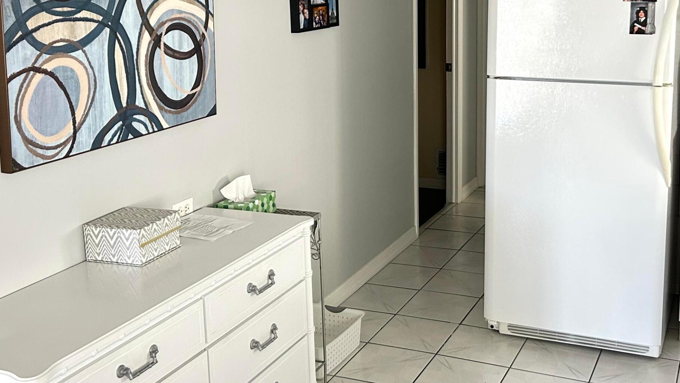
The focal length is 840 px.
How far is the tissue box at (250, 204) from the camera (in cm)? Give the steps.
Edge pixels: (213, 205), (276, 204)
True size ≈ 23.7 cm
Size in pixels = sqrt((276 - 213)^2 + (205 - 204)^2) = 63 px
Distance from the camera = focal length * true size / size in pixels = 840 * 23.7 / 63 = 316.0 cm
